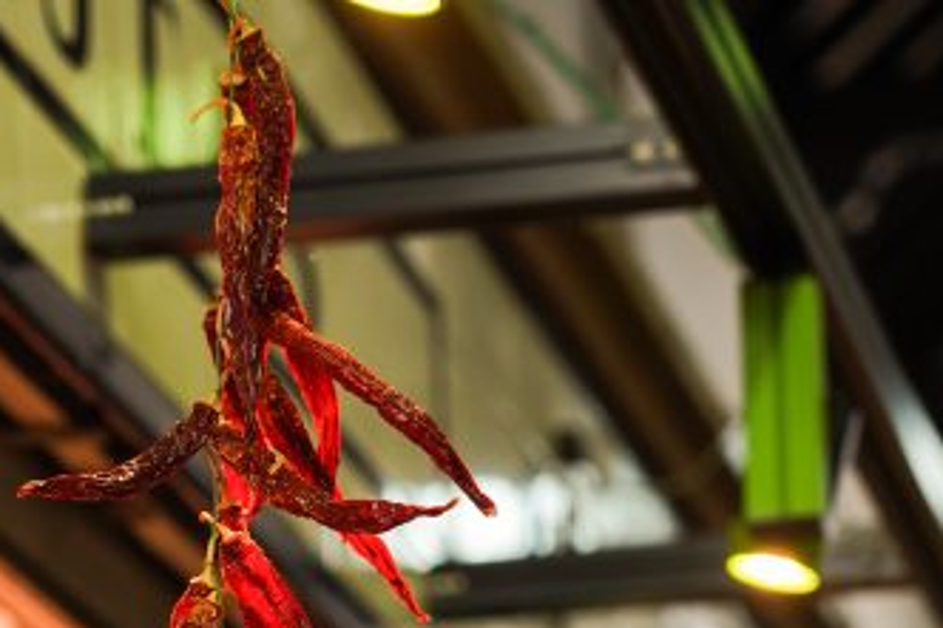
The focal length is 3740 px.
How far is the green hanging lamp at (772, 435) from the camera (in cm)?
388.3
